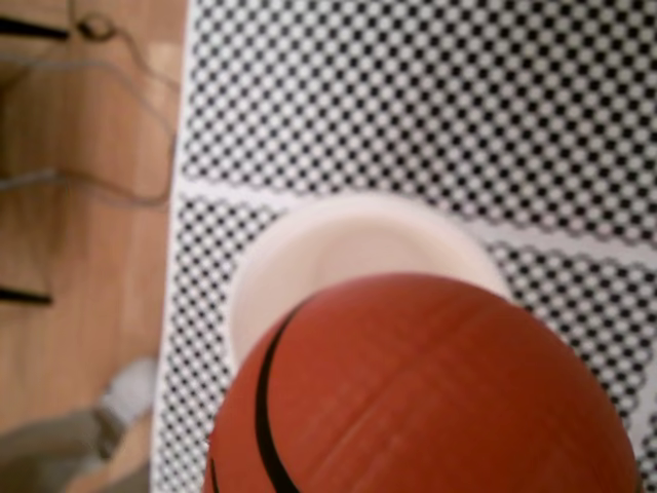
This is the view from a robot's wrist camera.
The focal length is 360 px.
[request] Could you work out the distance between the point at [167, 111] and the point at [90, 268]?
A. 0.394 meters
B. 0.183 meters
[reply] A
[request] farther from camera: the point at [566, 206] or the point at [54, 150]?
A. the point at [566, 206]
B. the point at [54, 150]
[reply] B
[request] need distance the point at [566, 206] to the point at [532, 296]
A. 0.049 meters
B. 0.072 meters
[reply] A
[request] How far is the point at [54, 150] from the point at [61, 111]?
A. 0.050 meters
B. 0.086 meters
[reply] B
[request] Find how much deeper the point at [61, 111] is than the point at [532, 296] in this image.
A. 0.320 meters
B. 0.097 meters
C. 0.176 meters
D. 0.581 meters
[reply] D
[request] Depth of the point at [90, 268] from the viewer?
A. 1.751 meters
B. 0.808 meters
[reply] B
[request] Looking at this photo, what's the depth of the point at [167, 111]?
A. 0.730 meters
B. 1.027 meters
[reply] A
